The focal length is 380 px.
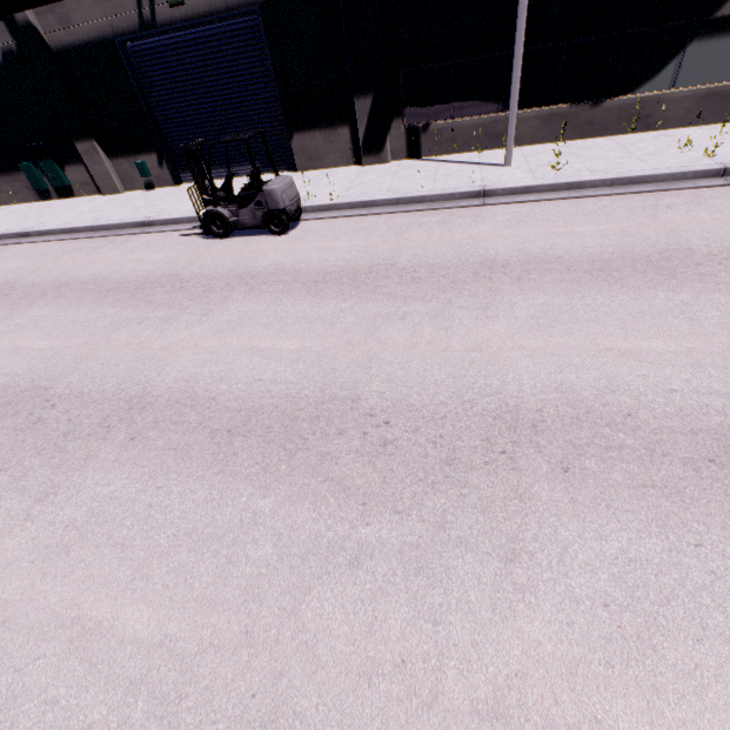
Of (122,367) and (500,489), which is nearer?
(500,489)

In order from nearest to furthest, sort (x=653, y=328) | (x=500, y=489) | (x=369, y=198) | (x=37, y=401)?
(x=500, y=489) < (x=653, y=328) < (x=37, y=401) < (x=369, y=198)

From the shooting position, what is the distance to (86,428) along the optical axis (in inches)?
199

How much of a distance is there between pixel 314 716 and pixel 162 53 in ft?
56.0

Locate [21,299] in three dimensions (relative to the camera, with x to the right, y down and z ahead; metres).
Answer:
(-8.16, -1.56, 8.87)

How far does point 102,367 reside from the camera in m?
6.14

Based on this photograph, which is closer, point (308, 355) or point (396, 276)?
point (308, 355)

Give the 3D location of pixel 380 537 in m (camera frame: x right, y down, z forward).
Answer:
(0.13, 1.55, 3.38)

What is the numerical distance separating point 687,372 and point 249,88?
14.4 meters

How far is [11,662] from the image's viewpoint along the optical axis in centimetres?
302

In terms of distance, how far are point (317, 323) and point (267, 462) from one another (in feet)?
8.90

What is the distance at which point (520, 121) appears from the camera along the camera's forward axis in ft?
37.8

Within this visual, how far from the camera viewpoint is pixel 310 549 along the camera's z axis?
11.1 ft

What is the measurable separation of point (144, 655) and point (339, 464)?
218cm

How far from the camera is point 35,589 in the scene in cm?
345

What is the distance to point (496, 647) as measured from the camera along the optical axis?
268 cm

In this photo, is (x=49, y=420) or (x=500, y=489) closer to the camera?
(x=500, y=489)

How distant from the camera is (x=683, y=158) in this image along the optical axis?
9.04 meters

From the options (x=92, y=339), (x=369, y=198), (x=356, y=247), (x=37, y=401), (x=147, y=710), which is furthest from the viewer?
(x=369, y=198)

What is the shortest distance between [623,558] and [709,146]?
11500mm

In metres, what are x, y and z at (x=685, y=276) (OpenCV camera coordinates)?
(4.89, -1.34, 5.78)

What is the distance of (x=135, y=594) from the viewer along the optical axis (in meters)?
3.30

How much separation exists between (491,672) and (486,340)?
3.75m
